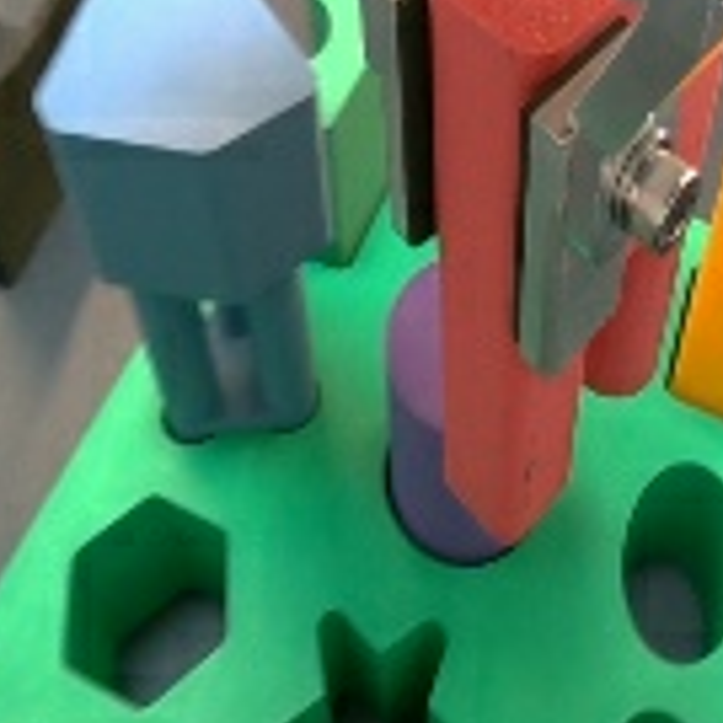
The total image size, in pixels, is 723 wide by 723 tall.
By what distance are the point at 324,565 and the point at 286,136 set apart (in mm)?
102

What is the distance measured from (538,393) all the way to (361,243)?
16.2 centimetres

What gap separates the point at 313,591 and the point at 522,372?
116mm

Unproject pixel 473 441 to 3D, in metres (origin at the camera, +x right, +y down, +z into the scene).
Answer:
(0.025, 0.013, 0.182)

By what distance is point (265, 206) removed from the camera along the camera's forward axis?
21.5cm

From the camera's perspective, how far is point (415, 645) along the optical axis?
0.252 m

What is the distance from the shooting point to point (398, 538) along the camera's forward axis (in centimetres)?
26.1

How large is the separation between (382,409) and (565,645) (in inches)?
3.36

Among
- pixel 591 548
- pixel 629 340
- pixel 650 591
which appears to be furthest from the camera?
pixel 650 591

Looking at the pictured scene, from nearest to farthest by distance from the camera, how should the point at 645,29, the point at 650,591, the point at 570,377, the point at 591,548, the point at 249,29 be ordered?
the point at 645,29 → the point at 570,377 → the point at 249,29 → the point at 591,548 → the point at 650,591

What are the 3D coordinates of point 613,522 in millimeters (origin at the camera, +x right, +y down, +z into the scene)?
(80, 38, 258)

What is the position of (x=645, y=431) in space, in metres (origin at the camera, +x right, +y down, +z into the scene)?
(0.096, 0.018, 0.274)

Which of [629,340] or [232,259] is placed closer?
[629,340]

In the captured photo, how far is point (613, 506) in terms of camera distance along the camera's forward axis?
0.261 meters

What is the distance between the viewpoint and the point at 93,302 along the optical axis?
38.3 cm

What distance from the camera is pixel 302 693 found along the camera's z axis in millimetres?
240

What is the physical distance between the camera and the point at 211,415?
0.913 feet

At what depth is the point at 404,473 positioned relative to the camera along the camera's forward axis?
0.809ft

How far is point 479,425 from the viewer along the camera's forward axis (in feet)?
0.580

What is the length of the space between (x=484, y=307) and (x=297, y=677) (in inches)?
4.84

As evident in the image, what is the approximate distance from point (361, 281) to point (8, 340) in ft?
0.537

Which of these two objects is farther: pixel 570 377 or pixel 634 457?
pixel 634 457

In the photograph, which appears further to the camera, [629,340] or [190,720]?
[190,720]
